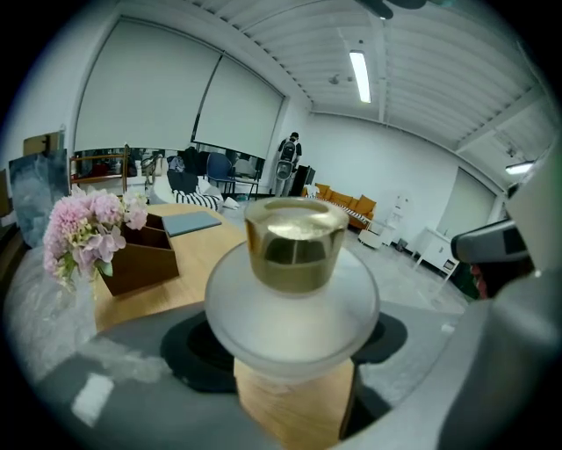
Which is nearer to us in this shot, the gold cap at x=293, y=247 or point x=388, y=126? Answer: The gold cap at x=293, y=247.
So how far away from us is point x=181, y=153 in this picture? Roughly is fine. Answer: 1.6 m.
Which of point x=355, y=288 and point x=363, y=245 is at the greater distance from the camera? Answer: Point x=363, y=245.
closer to camera: point x=192, y=135 or point x=313, y=129? Answer: Point x=192, y=135.
How far do you reckon point x=320, y=275 is from point x=181, y=153? Roughly is fine. Answer: 2.5 m.
Does point x=320, y=275 fall at a range of less than 0.04 m from the camera? Answer yes or no. Answer: No.
